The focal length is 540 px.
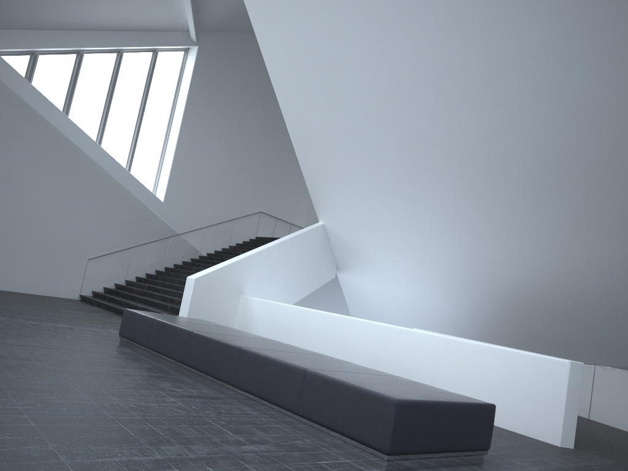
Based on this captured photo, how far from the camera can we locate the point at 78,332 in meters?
9.10

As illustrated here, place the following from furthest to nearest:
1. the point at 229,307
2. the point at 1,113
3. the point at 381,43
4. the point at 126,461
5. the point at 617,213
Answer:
the point at 1,113
the point at 229,307
the point at 381,43
the point at 617,213
the point at 126,461

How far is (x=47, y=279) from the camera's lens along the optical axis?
51.9ft

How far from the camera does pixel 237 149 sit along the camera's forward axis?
71.7 feet

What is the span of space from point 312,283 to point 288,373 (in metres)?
11.3

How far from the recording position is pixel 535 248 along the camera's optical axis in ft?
32.7

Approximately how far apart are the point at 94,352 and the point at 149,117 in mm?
13201

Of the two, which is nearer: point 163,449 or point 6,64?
point 163,449

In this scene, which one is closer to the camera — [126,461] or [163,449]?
[126,461]

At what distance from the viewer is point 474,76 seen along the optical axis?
8535mm

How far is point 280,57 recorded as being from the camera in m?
12.7

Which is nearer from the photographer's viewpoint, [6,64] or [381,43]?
[381,43]

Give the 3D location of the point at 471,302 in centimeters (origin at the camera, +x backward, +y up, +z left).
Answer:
(-1295, -158, -375)

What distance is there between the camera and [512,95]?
8205 mm

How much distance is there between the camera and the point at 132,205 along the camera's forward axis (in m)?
18.0

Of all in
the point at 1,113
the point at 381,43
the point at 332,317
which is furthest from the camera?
the point at 1,113

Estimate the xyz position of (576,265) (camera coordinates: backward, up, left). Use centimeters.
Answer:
(-943, -53, -456)

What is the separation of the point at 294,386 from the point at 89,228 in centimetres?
1346

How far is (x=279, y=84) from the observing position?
13.5 m

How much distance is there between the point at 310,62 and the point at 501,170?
4893 mm

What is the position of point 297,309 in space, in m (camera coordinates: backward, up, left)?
(-11.45, -1.56, 0.36)

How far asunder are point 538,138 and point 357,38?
3.87 m

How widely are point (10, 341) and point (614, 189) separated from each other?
8.52 metres
